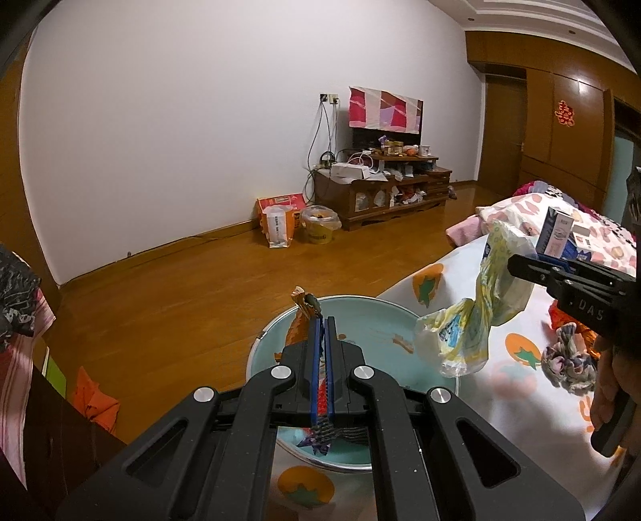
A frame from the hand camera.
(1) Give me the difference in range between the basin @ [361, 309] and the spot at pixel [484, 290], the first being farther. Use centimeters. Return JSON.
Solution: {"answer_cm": 15.7}
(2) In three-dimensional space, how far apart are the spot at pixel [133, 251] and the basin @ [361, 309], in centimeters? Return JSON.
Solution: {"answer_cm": 186.0}
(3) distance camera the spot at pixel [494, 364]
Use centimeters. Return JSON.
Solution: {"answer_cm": 19.8}
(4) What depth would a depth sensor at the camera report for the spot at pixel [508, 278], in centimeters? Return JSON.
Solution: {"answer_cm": 16.6}
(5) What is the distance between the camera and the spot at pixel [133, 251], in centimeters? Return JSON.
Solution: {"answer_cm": 146.5}
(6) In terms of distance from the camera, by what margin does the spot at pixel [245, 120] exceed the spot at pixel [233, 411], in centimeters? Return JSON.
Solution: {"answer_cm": 144.8}
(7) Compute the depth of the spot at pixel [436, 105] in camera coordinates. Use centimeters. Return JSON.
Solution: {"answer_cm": 235.9}
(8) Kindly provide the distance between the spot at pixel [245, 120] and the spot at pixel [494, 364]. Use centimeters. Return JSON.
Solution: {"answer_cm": 188.2}
